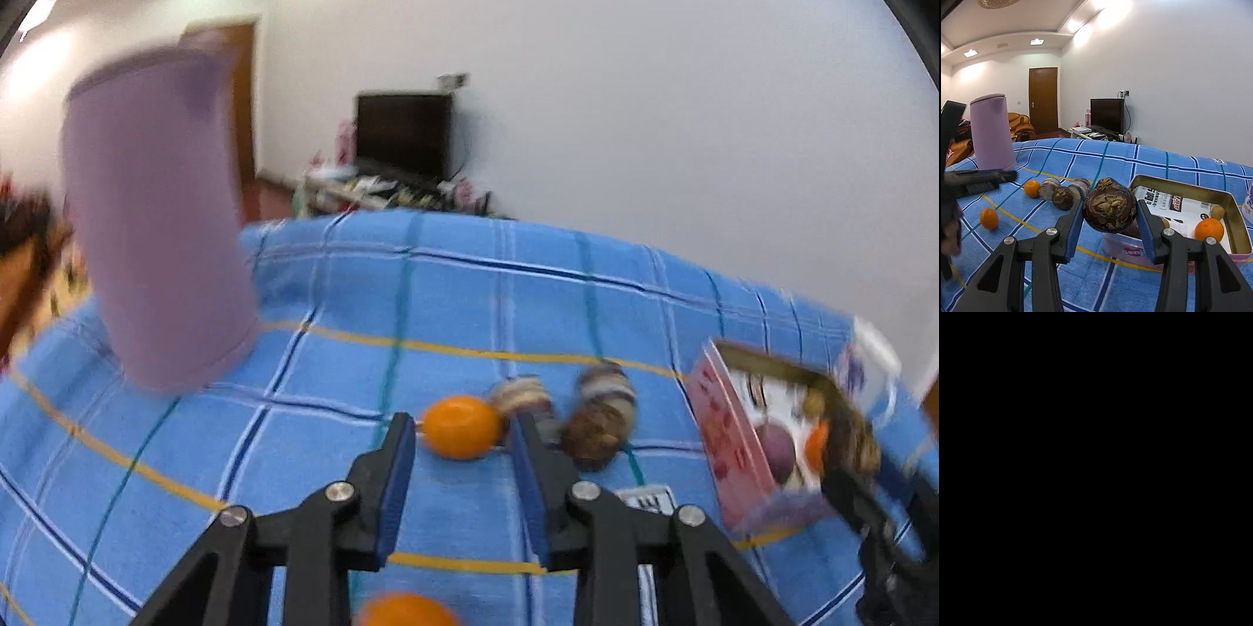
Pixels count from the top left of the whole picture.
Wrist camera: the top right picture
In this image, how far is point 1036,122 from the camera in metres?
4.151

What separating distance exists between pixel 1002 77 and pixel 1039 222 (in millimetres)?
4614

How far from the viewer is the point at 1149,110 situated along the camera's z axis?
1.507 m

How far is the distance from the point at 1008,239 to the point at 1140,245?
0.418 feet

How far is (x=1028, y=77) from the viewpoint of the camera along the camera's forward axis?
11.720 feet

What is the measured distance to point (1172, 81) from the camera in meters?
1.160

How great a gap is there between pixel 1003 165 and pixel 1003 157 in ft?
0.078

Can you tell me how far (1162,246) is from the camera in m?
0.061

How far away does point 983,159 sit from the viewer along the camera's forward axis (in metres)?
0.333

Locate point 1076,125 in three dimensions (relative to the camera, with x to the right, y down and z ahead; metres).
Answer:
(-0.377, -0.569, 2.669)

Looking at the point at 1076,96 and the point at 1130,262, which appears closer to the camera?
the point at 1130,262

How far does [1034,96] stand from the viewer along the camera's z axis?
387.1 cm

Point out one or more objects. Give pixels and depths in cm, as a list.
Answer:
- blue checked tablecloth (1155,158): 33.1 cm
- tall lilac cylindrical container (990,132): 32.5 cm
- small tan round fruit (1218,211): 17.8 cm

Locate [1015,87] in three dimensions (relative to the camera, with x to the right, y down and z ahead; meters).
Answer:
(-2.387, -2.011, 3.469)

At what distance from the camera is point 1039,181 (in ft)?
1.083

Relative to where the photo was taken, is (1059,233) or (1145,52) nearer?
(1059,233)

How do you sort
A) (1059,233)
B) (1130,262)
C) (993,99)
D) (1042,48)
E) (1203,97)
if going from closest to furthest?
(1059,233)
(1130,262)
(993,99)
(1203,97)
(1042,48)

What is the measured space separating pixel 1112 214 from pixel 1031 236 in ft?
0.522
